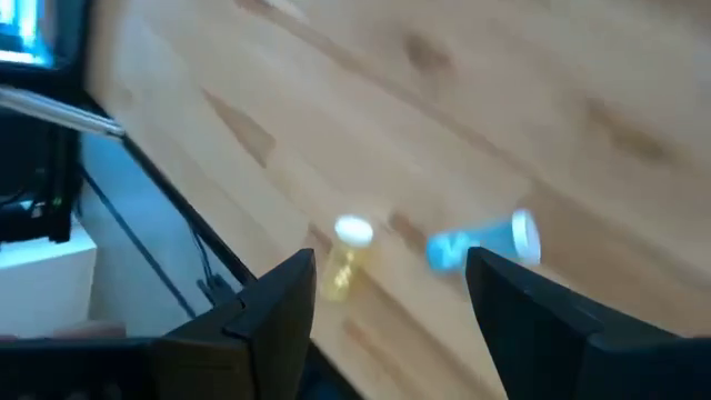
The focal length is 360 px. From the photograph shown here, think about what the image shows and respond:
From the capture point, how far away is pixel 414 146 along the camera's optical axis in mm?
244

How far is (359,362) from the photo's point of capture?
29.8cm

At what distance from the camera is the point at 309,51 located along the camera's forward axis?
0.281m

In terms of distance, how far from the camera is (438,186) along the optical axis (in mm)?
239

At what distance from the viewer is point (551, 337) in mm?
67

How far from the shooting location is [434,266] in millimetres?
243

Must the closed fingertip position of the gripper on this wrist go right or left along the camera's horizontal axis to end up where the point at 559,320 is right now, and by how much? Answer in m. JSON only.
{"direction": "right", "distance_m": 0.025}

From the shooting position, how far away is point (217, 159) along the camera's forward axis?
14.31 inches

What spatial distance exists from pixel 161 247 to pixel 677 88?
0.510m

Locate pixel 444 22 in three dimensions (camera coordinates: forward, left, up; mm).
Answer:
(222, -51, 110)

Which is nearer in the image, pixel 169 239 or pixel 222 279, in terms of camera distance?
pixel 222 279

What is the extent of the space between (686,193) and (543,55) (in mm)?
98

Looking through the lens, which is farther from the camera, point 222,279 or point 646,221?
point 222,279

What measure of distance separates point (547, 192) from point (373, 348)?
0.177m

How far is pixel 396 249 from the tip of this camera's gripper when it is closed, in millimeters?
156

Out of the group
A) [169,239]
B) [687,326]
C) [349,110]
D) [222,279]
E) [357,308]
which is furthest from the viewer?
[169,239]

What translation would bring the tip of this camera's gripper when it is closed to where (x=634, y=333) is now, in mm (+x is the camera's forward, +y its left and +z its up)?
(-50, -34, -4)

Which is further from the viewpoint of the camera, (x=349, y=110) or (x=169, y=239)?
(x=169, y=239)

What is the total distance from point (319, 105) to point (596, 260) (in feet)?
0.700

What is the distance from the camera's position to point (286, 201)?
318 millimetres

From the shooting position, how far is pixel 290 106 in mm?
300

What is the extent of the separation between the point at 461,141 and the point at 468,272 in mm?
137

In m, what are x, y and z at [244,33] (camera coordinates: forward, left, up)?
(0.317, 0.104, 0.148)

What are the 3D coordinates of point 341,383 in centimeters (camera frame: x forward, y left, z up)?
(31.2, 1.8, -16.0)

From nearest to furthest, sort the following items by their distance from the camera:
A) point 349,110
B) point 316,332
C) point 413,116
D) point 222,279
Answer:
point 413,116, point 349,110, point 316,332, point 222,279

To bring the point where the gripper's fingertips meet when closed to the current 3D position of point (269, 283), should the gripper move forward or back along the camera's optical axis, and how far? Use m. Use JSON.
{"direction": "back", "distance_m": 0.030}

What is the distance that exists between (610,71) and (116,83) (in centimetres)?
52.7
